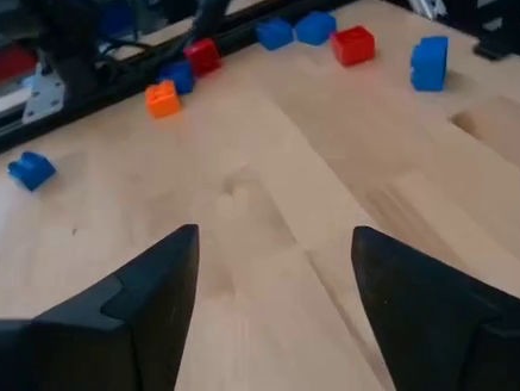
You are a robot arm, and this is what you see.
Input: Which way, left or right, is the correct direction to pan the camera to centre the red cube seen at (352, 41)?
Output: Right.
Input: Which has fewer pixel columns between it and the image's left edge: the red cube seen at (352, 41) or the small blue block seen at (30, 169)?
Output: The small blue block.
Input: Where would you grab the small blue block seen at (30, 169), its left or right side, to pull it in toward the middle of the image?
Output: Right.
